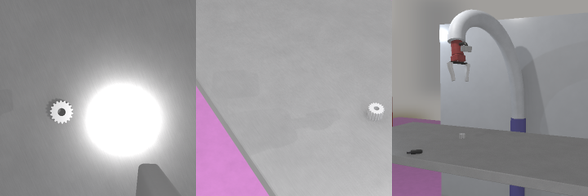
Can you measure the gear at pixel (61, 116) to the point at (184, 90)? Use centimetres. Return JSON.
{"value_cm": 15.9}
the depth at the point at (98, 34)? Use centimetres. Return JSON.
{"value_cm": 36.3}
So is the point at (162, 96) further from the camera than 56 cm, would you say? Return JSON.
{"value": false}
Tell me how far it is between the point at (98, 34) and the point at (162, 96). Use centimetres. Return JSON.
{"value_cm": 11.0}
